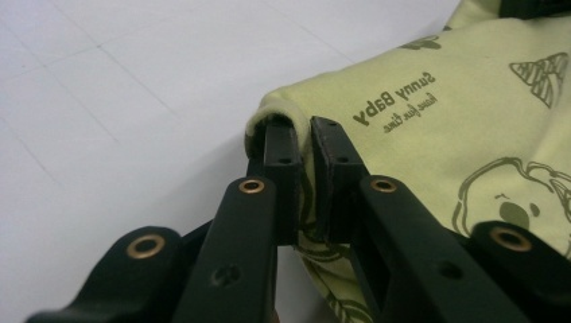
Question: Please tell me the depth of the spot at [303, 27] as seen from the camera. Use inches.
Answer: 8.8 inches

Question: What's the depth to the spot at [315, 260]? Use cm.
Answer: 9.7 centimeters

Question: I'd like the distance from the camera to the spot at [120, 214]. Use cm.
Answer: 12.5 centimeters

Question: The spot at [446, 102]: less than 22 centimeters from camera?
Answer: yes

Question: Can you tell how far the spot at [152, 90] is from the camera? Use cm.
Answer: 16.4 centimeters

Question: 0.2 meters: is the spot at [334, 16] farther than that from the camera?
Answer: yes

